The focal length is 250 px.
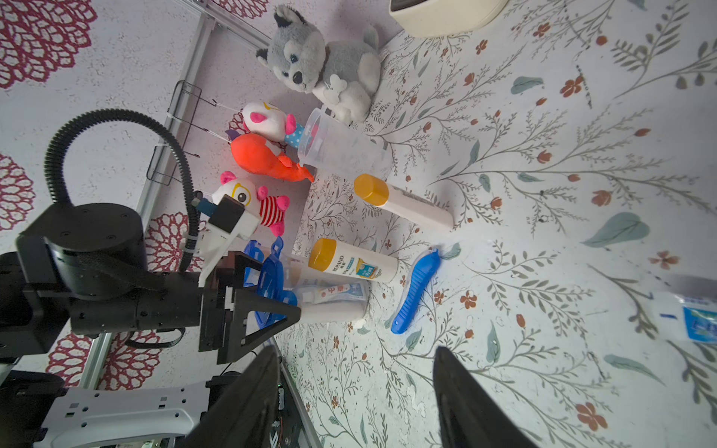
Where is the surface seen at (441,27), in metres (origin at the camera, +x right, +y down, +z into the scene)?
(0.123, -0.255, 0.356)

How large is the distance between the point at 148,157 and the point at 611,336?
0.860 metres

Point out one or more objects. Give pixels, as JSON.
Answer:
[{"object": "loose toothpaste tube", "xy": [694, 318]}, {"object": "empty clear cup", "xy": [341, 151]}]

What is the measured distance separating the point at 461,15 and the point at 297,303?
401 mm

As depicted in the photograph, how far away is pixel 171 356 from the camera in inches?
27.06

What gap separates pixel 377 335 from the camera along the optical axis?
0.346m

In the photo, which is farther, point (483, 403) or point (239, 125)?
point (239, 125)

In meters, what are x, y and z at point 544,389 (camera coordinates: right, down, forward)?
(0.140, 0.117, 0.185)

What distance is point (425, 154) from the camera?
0.360 metres

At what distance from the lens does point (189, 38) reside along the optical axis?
2.140 ft

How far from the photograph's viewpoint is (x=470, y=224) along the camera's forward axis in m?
0.271

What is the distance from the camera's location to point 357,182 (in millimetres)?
252

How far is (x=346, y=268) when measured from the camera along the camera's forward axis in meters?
0.309

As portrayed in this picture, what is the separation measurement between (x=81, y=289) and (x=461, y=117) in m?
0.426

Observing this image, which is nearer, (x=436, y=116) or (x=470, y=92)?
(x=470, y=92)

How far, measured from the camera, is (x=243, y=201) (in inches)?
25.28

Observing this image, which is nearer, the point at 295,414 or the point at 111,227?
the point at 111,227

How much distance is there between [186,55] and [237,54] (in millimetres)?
127
